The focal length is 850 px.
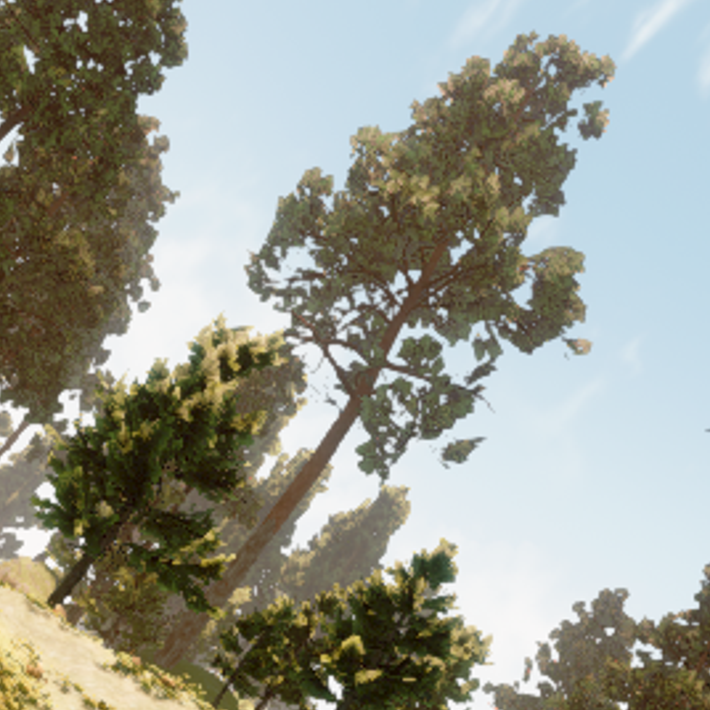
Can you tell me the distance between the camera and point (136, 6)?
4064 centimetres

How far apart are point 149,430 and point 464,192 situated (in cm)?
3935

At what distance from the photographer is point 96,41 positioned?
39.1 metres

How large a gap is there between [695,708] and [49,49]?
44.4 meters

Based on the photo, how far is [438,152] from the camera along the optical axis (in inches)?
2558

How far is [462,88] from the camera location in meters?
66.5

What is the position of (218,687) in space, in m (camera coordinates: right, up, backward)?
(-8.46, -20.80, -50.05)

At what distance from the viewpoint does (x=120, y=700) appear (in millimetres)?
14652

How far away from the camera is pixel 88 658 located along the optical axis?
15722 mm

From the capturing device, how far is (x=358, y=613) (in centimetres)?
1985

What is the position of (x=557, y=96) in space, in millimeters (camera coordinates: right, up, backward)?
(13844, 18280, -71194)

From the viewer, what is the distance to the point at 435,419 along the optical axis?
52.3 meters

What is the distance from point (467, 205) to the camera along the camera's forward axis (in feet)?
192

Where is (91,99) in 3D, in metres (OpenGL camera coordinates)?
(-11.85, 11.12, -38.05)
